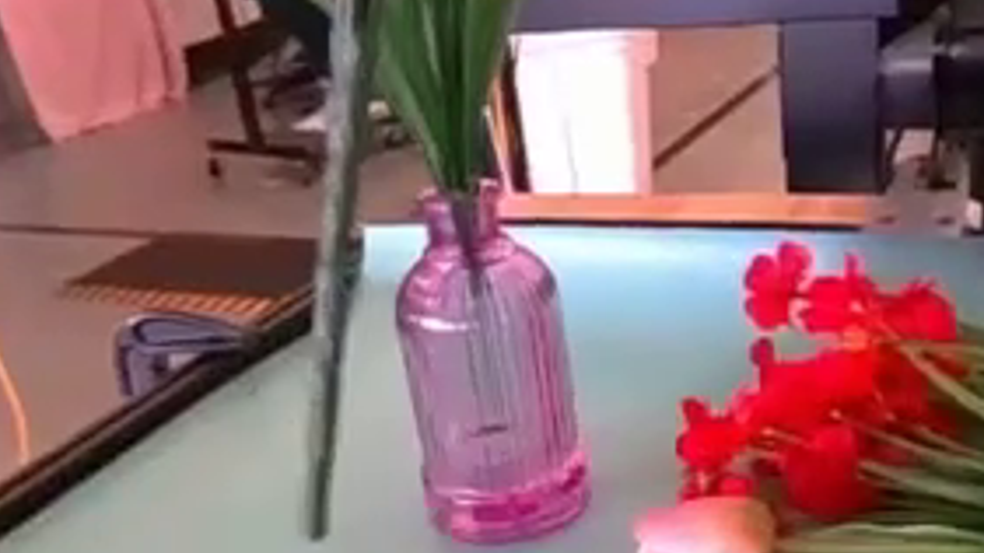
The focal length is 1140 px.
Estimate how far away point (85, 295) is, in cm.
334.3
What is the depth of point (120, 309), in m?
3.214
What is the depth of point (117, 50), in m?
5.430
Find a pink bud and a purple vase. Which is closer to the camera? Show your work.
Pink bud: at (702, 540), depth ≈ 36.3 cm
Purple vase: at (492, 379), depth ≈ 40.4 cm
Compare the depths: 36.3 < 40.4
Closer to the camera: pink bud
